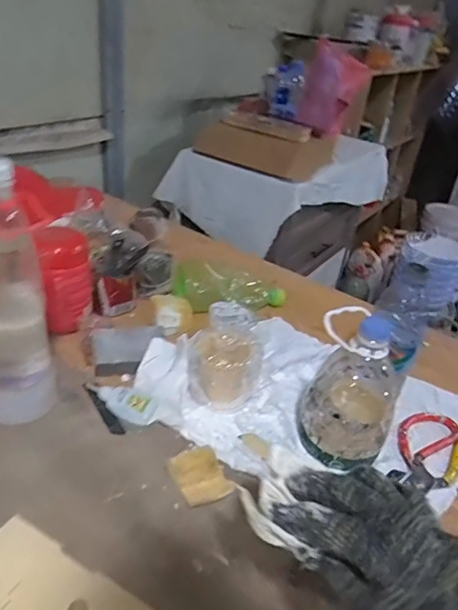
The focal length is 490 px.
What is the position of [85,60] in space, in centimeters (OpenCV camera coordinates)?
(-35.8, -61.3, 121.7)

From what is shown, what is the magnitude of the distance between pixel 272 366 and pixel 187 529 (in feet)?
0.877

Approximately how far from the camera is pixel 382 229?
2.704m

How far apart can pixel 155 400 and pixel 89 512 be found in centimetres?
15.0

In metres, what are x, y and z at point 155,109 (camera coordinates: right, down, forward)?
(-0.274, -0.725, 1.805)

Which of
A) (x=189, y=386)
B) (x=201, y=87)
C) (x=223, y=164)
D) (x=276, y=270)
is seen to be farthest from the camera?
(x=201, y=87)

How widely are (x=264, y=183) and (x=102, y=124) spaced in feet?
1.517

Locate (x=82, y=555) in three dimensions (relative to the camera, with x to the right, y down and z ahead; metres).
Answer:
(-0.135, 0.231, 0.448)

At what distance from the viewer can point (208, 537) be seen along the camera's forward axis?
469mm

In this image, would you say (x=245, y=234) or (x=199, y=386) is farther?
(x=245, y=234)

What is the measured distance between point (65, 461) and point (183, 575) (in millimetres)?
179

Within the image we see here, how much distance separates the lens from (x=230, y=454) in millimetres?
550

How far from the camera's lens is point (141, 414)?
0.576 m

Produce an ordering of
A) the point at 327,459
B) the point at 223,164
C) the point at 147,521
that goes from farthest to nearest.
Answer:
the point at 223,164
the point at 327,459
the point at 147,521

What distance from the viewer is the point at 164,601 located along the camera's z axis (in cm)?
42.4

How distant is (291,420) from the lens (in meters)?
0.606

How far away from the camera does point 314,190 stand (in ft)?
4.637

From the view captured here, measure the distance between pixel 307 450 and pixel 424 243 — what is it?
4.985ft

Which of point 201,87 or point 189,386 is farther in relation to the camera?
point 201,87

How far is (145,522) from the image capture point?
48.1 centimetres

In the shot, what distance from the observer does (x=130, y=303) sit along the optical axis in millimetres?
766

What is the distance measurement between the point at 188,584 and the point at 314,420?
0.211 meters
